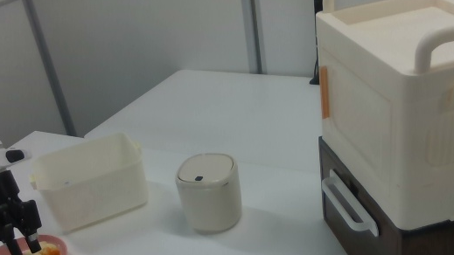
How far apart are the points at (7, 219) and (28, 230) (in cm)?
5.2
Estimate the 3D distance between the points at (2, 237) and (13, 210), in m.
0.078
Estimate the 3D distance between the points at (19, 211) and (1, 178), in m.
0.075
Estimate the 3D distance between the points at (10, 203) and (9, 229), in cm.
7.1
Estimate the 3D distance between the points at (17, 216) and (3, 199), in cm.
4.2
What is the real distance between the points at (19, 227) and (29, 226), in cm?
2.7
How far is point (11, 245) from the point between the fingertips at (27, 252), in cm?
3.7
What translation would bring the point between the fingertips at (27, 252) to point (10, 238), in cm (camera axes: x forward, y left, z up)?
0.5, 3.8, 2.8
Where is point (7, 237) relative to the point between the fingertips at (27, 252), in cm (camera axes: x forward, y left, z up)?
0.1, 4.2, 3.1
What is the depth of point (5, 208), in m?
1.061
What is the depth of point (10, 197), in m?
1.055
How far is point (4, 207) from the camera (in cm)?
106.6
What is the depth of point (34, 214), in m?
1.061
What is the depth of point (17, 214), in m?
1.066
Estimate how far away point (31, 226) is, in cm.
105.4
